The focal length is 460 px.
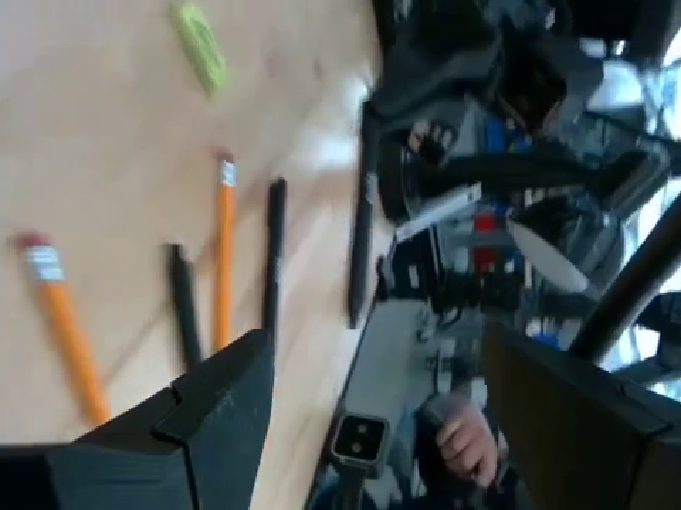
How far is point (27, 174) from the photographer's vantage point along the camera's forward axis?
0.559 ft

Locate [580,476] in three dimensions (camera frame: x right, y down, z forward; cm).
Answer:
(3.7, 3.4, 7.1)

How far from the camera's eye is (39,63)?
0.175m

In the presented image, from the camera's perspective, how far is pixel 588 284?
46.1 cm

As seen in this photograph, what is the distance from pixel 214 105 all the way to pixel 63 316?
0.507 feet

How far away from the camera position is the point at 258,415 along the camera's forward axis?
9.0cm

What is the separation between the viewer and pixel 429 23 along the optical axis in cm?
26.9

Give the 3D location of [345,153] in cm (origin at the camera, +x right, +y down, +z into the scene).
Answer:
(0.5, -10.4, 47.2)

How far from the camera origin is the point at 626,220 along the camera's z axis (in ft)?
1.602

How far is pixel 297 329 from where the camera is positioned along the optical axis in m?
0.371

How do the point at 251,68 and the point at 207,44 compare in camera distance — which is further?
the point at 251,68

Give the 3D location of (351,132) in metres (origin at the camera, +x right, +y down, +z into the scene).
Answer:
(0.011, -0.130, 0.491)

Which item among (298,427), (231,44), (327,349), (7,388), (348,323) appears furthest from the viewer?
(348,323)

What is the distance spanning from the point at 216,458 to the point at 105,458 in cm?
2.9

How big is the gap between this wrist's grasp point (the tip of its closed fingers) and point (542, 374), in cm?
4.0

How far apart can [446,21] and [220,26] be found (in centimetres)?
13.6

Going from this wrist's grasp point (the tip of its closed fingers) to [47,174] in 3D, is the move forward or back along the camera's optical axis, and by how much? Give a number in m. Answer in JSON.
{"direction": "forward", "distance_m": 0.068}

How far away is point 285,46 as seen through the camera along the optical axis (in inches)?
14.13

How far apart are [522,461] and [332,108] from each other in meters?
0.400

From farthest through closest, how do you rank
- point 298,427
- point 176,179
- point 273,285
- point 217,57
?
1. point 298,427
2. point 273,285
3. point 217,57
4. point 176,179

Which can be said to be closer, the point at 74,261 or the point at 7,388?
the point at 7,388

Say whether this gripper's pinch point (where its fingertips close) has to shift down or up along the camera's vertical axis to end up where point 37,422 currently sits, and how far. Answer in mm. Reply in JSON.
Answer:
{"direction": "down", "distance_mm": 45}

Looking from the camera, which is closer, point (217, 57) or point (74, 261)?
point (74, 261)

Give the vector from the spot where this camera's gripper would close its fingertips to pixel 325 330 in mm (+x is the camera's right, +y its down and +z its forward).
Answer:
(-22, 50, 312)

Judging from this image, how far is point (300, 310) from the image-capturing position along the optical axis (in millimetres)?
376

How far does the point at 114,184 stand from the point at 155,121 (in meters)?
0.044

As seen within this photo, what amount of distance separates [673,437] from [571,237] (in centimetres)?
45.6
